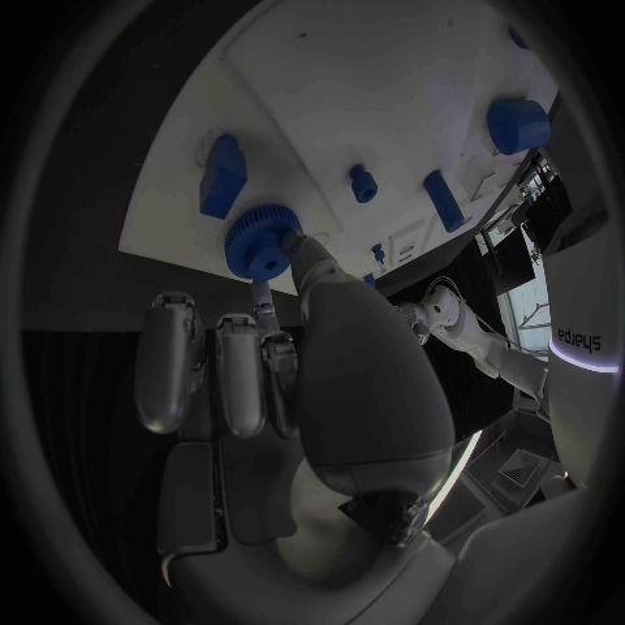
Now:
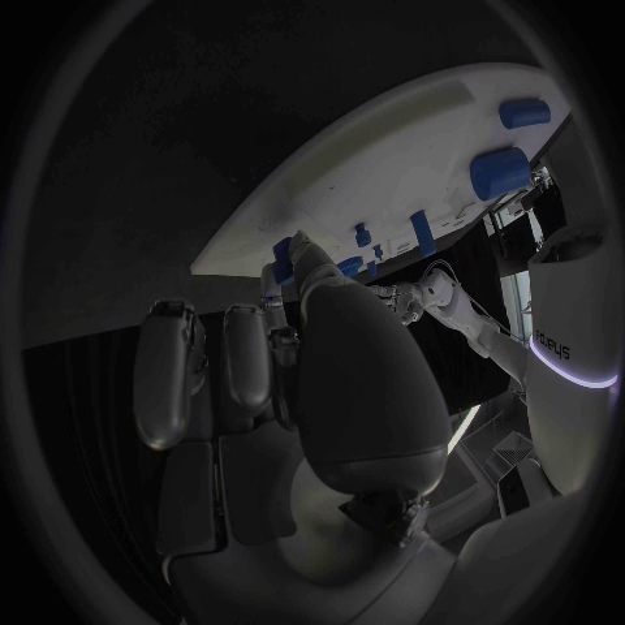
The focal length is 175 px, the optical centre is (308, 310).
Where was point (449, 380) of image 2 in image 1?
[452, 407]
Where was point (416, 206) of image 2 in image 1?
[431, 164]
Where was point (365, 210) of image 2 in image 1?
[365, 137]
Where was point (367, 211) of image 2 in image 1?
[369, 143]
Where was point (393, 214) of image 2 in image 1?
[404, 165]
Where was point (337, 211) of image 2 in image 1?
[320, 123]
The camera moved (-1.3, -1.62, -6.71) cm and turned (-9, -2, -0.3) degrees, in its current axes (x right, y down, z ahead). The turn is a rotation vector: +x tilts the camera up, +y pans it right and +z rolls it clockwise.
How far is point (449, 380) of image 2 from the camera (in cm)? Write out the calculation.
Same point in image 1: (452, 407)
Lens distortion: too large to triangulate
Depth by eye: about 108.3 cm
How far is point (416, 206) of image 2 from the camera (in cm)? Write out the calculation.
Same point in image 1: (431, 164)
Lens distortion: too large to triangulate
Depth by eye: about 13.6 cm
